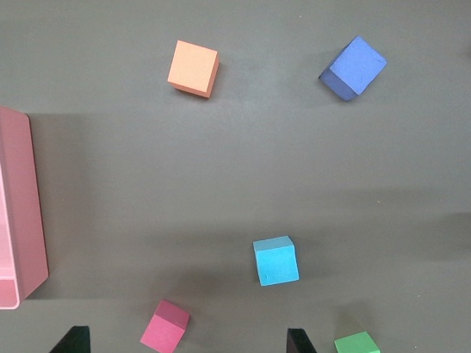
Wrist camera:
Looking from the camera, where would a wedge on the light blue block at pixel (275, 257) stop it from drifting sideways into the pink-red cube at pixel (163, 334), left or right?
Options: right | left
left
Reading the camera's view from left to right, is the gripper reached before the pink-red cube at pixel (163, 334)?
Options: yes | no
no
